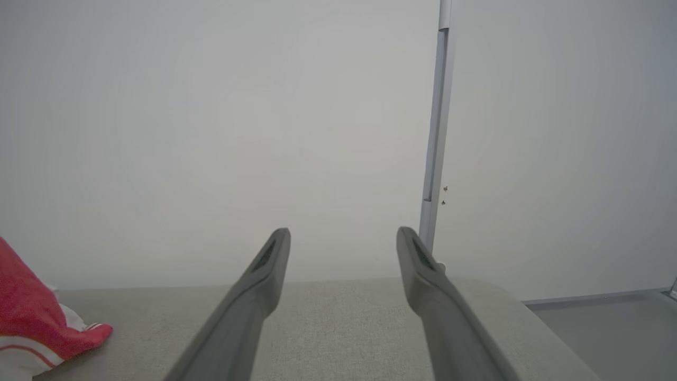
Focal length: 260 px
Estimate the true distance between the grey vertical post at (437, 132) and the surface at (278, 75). 37.4 cm
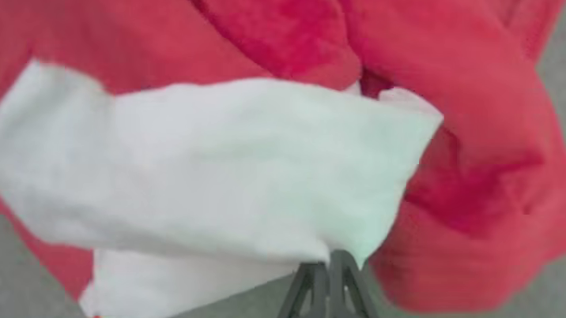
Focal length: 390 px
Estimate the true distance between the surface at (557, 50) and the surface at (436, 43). 9.9 cm
